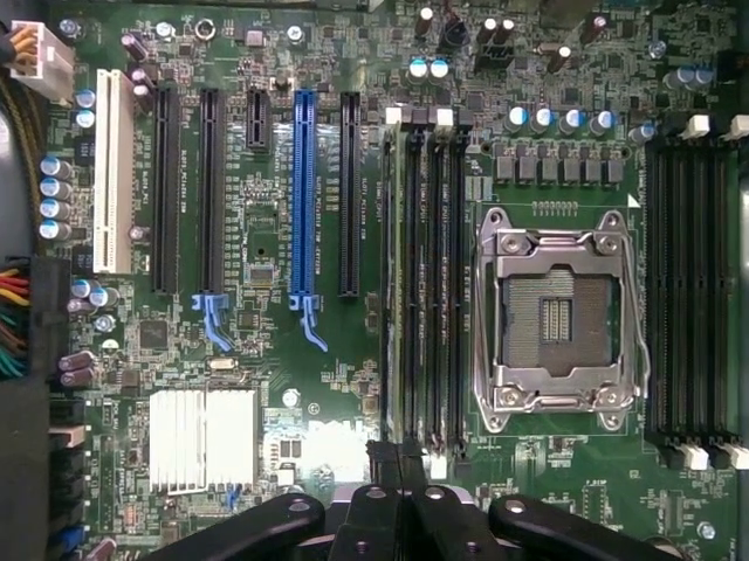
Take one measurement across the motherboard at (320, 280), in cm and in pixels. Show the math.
Real span ≈ 30.7 cm
Edge pixels: (74, 280), (735, 280)
Apparent span = 735 - 74 = 661 px
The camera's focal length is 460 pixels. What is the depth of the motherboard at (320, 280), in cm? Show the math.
Depth = focal length * real span / apparent span = 460 * 30.7 / 661 = 21.4 cm
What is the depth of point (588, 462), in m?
0.216
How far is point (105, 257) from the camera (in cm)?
19.3
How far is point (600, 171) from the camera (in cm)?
21.2
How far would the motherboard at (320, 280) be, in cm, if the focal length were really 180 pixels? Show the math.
Depth = focal length * real span / apparent span = 180 * 30.7 / 661 = 8.4 cm
